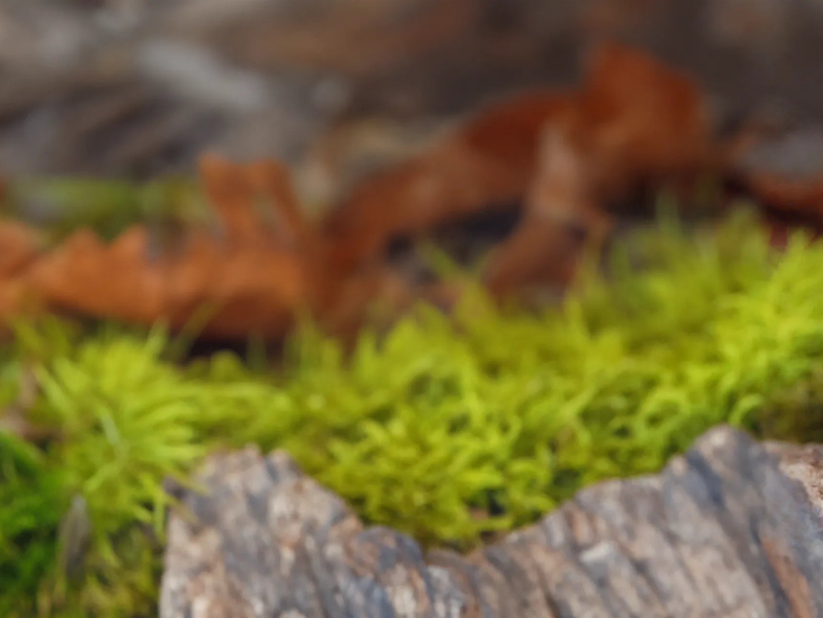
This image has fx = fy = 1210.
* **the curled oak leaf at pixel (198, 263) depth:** 10.4 centimetres
